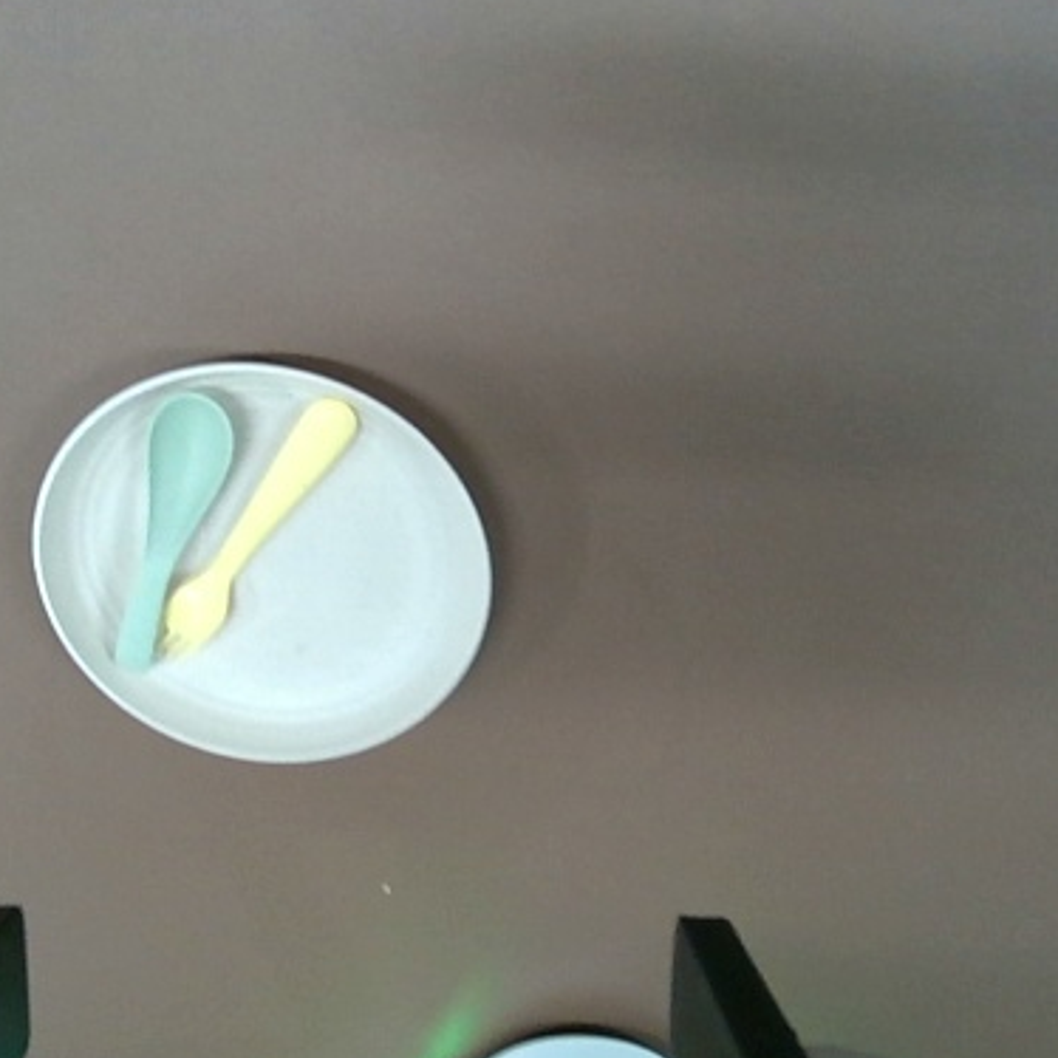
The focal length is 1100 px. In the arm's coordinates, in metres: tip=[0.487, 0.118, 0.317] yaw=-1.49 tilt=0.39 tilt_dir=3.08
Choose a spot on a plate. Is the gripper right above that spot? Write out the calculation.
Plate: at (357, 626)
Going straight down, the gripper lands at: (439, 357)
Offset right in the picture ≈ -0.040 m
Offset up in the picture ≈ -0.129 m
Picture right, in the arm's axes = (cos(yaw), sin(yaw)) = (cos(-1.49), sin(-1.49)) = (0.081, -0.997)
Picture up, in the arm's axes = (-sin(yaw), cos(yaw)) = (0.997, 0.081)
Move = offset right × picture right + offset up × picture up = -0.040 × (0.081, -0.997) + (-0.129) × (0.997, 0.081) = (-0.132, 0.029) m
New position = tip + move = (0.487, 0.118) + (-0.132, 0.029) = (0.355, 0.147) m
Distance to move = √((-0.132)² + 0.029²) = 0.135 m
Lined up (within 0.02 m)? 0.135 ≥ 0.02, so no
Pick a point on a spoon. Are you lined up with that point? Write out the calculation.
Spoon: at (171, 519)
Going straight down, the gripper lands at: (439, 357)
Offset right in the picture ≈ -0.117 m
Offset up in the picture ≈ -0.067 m
Picture right, in the arm's axes = (cos(yaw), sin(yaw)) = (cos(-1.49), sin(-1.49)) = (0.081, -0.997)
Picture up, in the arm's axes = (-sin(yaw), cos(yaw)) = (0.997, 0.081)
Move = offset right × picture right + offset up × picture up = -0.117 × (0.081, -0.997) + (-0.067) × (0.997, 0.081) = (-0.076, 0.111) m
New position = tip + move = (0.487, 0.118) + (-0.076, 0.111) = (0.411, 0.229) m
Distance to move = √((-0.076)² + 0.111²) = 0.135 m
Lined up (within 0.02 m)? 0.135 ≥ 0.02, so no
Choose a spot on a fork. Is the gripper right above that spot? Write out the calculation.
Fork: at (261, 527)
Going straight down, the gripper lands at: (439, 357)
Offset right in the picture ≈ -0.079 m
Offset up in the picture ≈ -0.075 m
Picture right, in the arm's axes = (cos(yaw), sin(yaw)) = (cos(-1.49), sin(-1.49)) = (0.081, -0.997)
Picture up, in the arm's axes = (-sin(yaw), cos(yaw)) = (0.997, 0.081)
Move = offset right × picture right + offset up × picture up = -0.079 × (0.081, -0.997) + (-0.075) × (0.997, 0.081) = (-0.081, 0.073) m
New position = tip + move = (0.487, 0.118) + (-0.081, 0.073) = (0.406, 0.191) m
Distance to move = √((-0.081)² + 0.073²) = 0.109 m
Lined up (within 0.02 m)? 0.109 ≥ 0.02, so no
